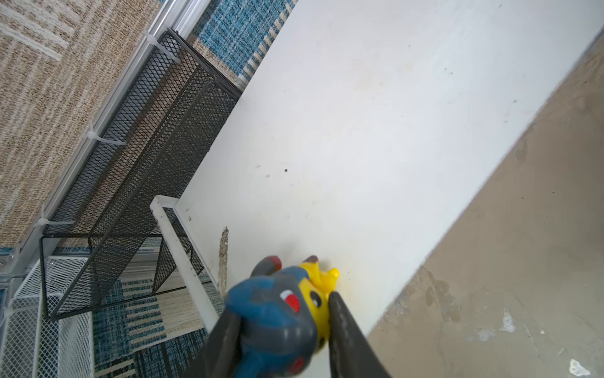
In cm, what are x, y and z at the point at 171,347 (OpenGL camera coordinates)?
(-22.5, -29.5, -40.4)

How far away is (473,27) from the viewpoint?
0.12 m

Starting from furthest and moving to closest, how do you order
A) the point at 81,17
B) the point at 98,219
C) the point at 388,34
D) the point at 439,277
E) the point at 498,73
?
the point at 439,277 > the point at 98,219 > the point at 81,17 > the point at 388,34 > the point at 498,73

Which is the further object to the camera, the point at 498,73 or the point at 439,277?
the point at 439,277

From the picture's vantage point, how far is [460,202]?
0.10 metres

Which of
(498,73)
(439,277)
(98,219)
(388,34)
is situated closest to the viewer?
(498,73)

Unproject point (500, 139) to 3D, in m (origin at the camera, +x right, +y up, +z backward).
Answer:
(0.103, 0.020, -0.103)

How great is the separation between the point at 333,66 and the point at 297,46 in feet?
0.16

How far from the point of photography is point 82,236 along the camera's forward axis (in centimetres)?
33.0

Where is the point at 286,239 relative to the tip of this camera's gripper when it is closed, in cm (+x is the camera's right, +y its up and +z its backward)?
(-0.2, 1.3, -5.6)

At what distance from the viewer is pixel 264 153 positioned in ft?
0.59

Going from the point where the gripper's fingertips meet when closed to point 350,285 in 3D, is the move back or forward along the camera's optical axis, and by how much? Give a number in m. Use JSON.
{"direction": "forward", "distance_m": 0.027}

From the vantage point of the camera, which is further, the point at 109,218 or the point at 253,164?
the point at 109,218

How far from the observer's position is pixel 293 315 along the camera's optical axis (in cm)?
7.1

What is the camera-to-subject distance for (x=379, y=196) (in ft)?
0.41

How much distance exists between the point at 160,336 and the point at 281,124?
462 mm

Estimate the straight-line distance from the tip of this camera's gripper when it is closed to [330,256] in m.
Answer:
0.05

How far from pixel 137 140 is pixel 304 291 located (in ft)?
1.05

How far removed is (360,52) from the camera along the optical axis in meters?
0.15

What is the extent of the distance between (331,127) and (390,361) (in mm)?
423

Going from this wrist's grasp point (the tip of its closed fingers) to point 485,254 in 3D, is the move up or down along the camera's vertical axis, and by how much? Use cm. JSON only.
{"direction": "down", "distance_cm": 5.8}

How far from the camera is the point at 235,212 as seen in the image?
7.13 inches

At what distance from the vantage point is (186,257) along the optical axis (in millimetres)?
165

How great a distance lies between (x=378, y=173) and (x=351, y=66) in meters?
0.08

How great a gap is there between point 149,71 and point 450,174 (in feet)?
1.03

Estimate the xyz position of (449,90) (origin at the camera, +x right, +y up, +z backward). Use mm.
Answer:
(90, 49, -119)

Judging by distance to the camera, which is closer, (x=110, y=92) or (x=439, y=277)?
(x=110, y=92)
